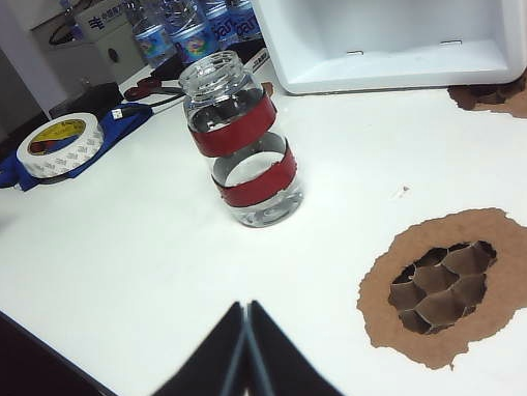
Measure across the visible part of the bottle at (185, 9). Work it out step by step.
Real span ≈ 5.6 cm
Endpoints: (165, 19), (197, 4)
Span in the image = √((197 - 165)² + (19 - 4)²) = 35 px
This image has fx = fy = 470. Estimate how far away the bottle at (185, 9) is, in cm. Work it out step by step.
Distance = focal length × real span / span in the image = 470 × 5.6 / 35 = 75.2 cm
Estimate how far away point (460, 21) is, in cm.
41.0
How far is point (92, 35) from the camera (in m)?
1.948
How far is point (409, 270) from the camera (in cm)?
28.0
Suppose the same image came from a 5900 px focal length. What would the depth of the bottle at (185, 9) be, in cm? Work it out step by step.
Distance = focal length × real span / span in the image = 5900 × 5.6 / 35 = 944.0 cm
